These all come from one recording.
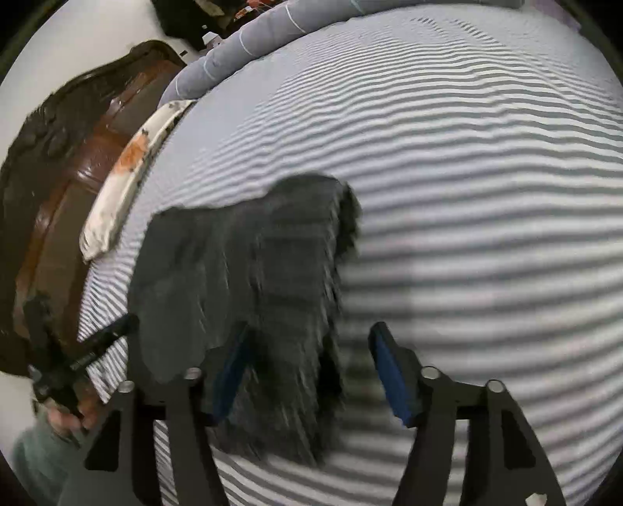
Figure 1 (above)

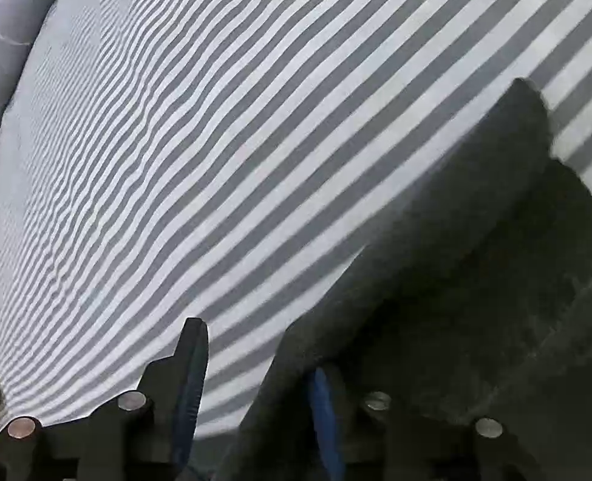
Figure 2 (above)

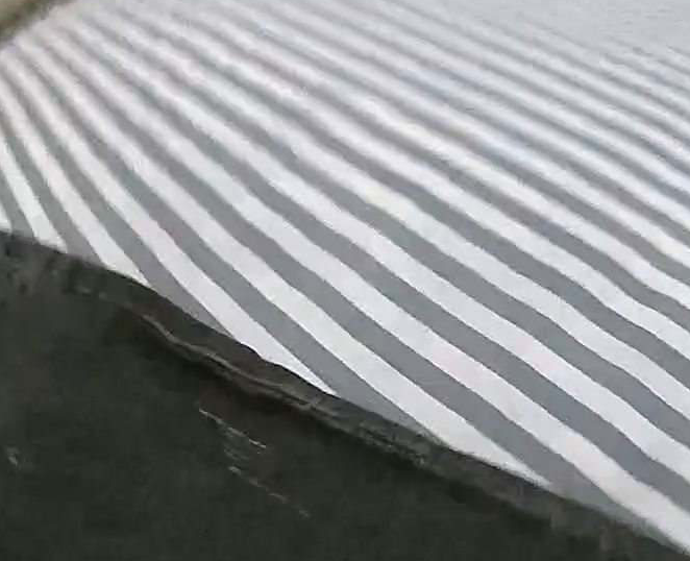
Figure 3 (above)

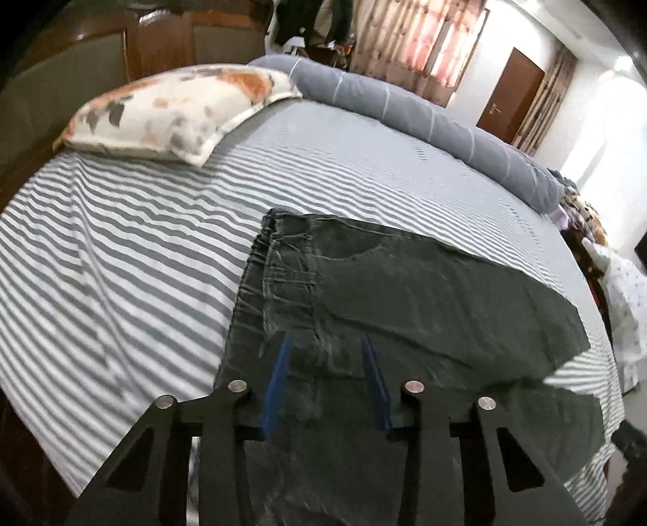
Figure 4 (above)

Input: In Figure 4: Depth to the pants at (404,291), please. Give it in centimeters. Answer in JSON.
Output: {"answer_cm": 26.2}
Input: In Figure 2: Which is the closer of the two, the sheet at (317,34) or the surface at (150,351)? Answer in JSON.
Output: {"answer": "sheet at (317,34)"}
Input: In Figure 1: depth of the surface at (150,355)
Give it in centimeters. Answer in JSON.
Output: {"answer_cm": 21.4}
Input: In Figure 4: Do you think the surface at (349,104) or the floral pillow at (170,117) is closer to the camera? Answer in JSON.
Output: {"answer": "floral pillow at (170,117)"}
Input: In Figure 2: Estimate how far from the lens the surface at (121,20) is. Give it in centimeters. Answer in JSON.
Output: {"answer_cm": 32.6}
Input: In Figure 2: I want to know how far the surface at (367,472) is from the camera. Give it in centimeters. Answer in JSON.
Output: {"answer_cm": 6.4}
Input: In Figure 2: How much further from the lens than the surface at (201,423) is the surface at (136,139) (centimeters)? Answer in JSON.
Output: {"answer_cm": 6.1}
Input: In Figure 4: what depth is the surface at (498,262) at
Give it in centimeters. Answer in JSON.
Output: {"answer_cm": 39.6}
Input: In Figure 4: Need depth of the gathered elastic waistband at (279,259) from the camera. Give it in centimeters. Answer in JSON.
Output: {"answer_cm": 23.4}
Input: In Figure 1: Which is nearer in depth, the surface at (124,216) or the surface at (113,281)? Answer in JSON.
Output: {"answer": "surface at (113,281)"}
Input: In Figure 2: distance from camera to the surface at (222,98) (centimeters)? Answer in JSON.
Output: {"answer_cm": 22.1}
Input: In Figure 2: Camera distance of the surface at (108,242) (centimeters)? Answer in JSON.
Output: {"answer_cm": 29.3}
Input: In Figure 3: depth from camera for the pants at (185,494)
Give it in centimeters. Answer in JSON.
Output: {"answer_cm": 18.5}
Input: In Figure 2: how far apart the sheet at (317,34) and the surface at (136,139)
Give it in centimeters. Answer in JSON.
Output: {"answer_cm": 17.3}
